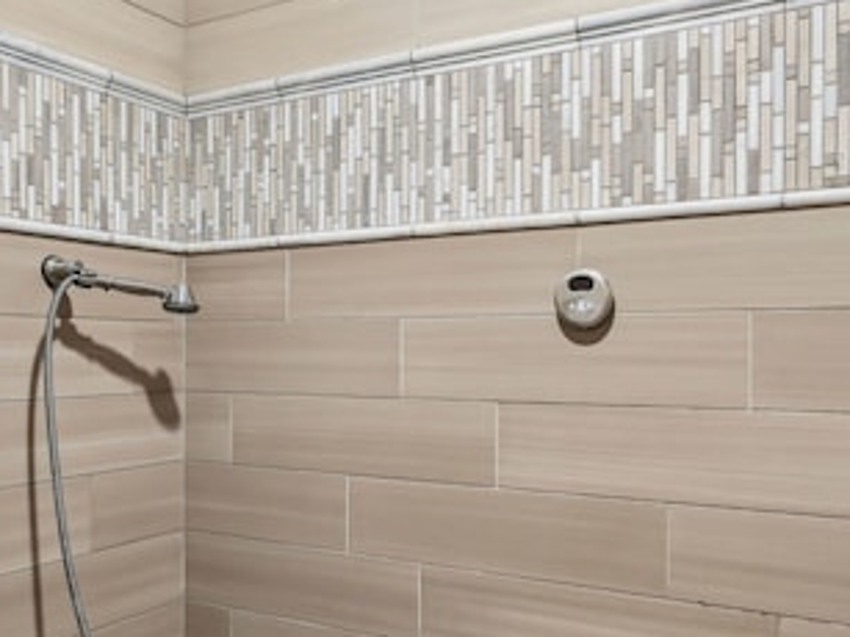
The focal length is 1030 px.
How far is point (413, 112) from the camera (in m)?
1.409
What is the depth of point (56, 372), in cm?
140.9
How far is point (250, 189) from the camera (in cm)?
155.7
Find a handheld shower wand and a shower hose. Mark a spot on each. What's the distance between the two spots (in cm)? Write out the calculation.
Handheld shower wand: at (117, 283), depth ≈ 140.9 cm
Shower hose: at (78, 613), depth ≈ 134.1 cm
Gap across the image ≈ 43.7 cm
Depth gap = 140.9 - 134.1 = 6.8 cm
Distance = sqrt(gap across the image^2 + depth gap^2) = sqrt(43.7^2 + 6.8^2) = 44.2 cm
